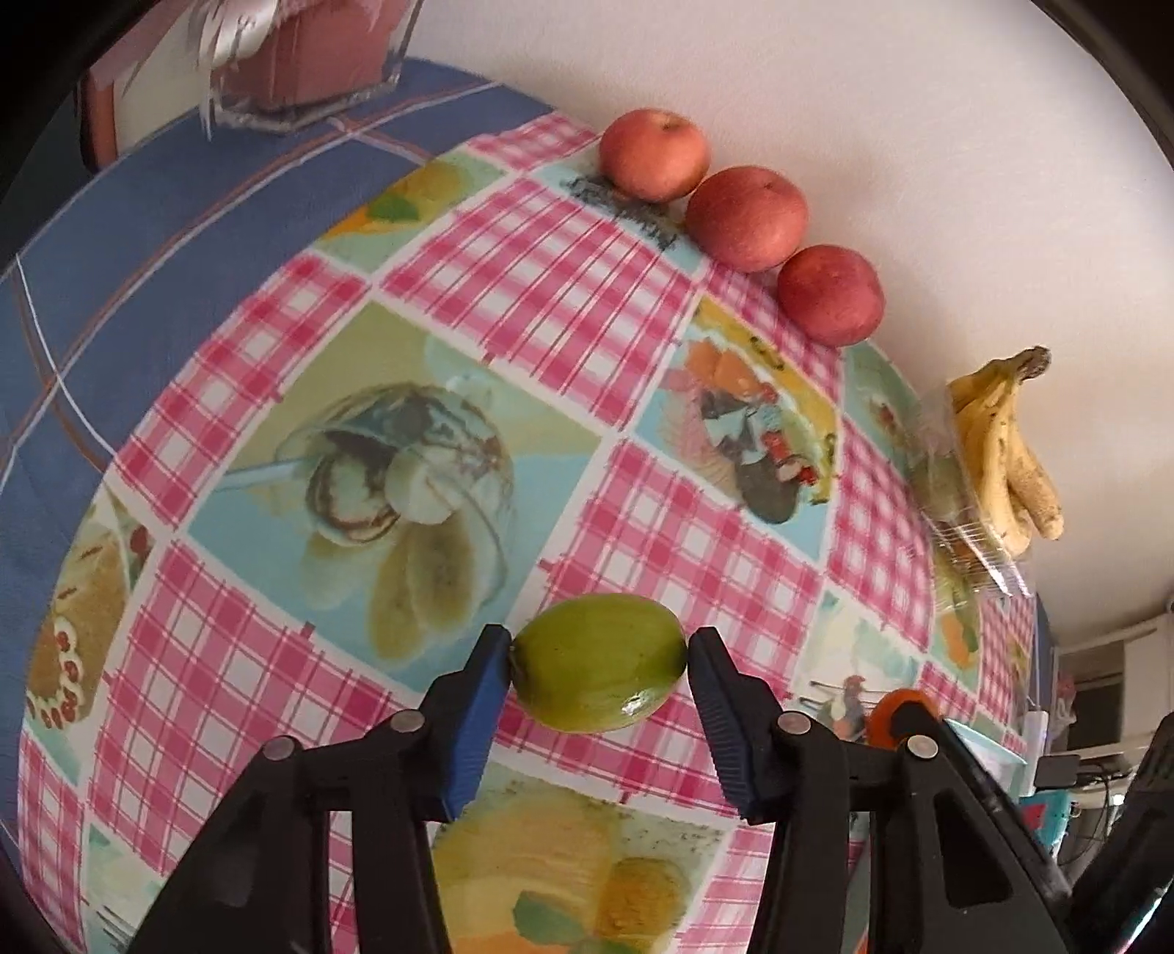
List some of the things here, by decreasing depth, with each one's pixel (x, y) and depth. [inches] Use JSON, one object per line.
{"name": "clear plastic container", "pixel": [945, 494], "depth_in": 9.3}
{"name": "red apple", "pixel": [833, 293], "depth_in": 8.9}
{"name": "red apple", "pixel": [747, 219], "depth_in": 8.4}
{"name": "red apple", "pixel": [651, 155], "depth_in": 8.1}

